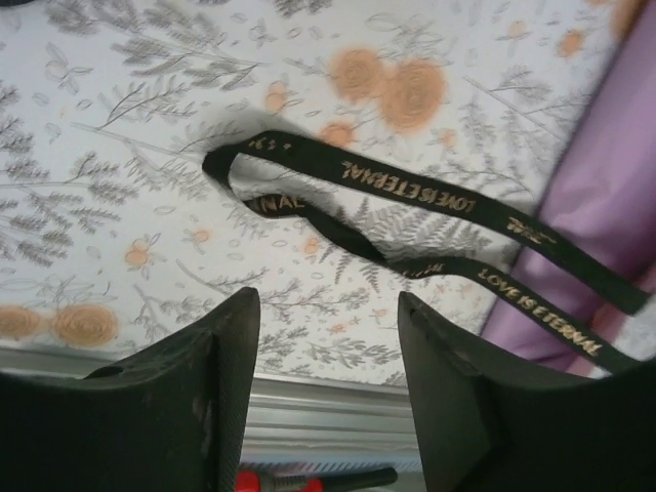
For the surface at (203, 262) and the surface at (394, 446), whose distance to the camera is larger?
surface at (394, 446)
farther from camera: the surface at (561, 160) or the surface at (236, 26)?
surface at (561, 160)
What distance separates the surface at (394, 446) from the surface at (236, 26), in cm?
50.2
Say the depth of the surface at (201, 15). Measure in cm.
19.7
What is the distance between the camera and the surface at (403, 112), in cm?
26.0
From the camera, how far is the surface at (203, 289), in cm?
28.7
How far is the surface at (201, 15) located from the surface at (403, 112), in cm?
13.2
